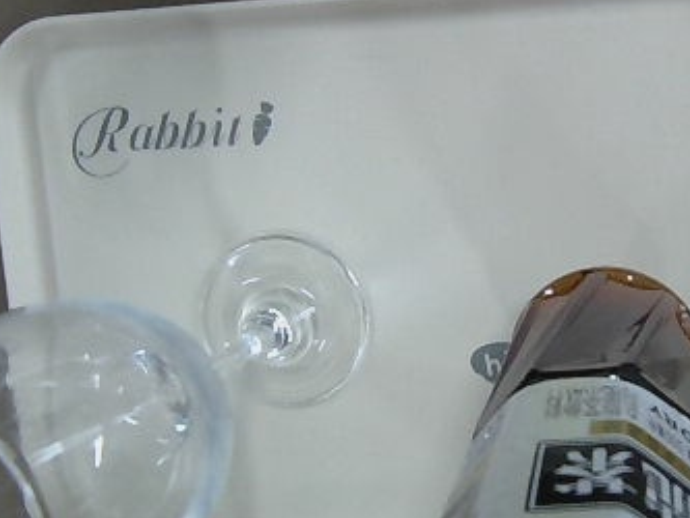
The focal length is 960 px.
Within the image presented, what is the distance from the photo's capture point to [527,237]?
1.160 feet

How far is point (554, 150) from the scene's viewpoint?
34.5cm

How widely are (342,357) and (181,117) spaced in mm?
114

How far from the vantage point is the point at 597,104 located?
33.7cm

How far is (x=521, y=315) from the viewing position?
0.329m

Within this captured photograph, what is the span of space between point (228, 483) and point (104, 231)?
0.382 ft

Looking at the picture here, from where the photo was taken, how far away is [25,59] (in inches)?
15.91

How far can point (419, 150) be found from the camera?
36.1 centimetres

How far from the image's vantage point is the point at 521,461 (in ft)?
0.692

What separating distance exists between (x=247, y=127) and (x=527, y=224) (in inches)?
4.55

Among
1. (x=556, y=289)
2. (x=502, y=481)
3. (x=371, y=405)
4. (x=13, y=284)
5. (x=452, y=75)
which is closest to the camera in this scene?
(x=502, y=481)

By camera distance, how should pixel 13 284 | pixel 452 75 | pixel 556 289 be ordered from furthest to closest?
1. pixel 13 284
2. pixel 452 75
3. pixel 556 289

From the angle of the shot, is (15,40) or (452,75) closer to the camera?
(452,75)

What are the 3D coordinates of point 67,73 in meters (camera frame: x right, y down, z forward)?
(-0.110, -0.075, 0.401)

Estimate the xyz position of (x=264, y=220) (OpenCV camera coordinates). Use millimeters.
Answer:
(-31, -15, 386)

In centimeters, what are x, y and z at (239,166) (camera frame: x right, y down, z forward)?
(-4.1, -3.6, 38.5)

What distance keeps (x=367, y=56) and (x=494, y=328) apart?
0.113 meters

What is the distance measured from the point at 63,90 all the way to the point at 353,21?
0.125 m

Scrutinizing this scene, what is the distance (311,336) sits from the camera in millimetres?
387

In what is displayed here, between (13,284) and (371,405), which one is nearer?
(371,405)

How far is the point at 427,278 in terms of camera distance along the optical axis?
36.8 cm

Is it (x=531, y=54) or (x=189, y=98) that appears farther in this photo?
(x=189, y=98)

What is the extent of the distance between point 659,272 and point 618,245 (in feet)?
0.059
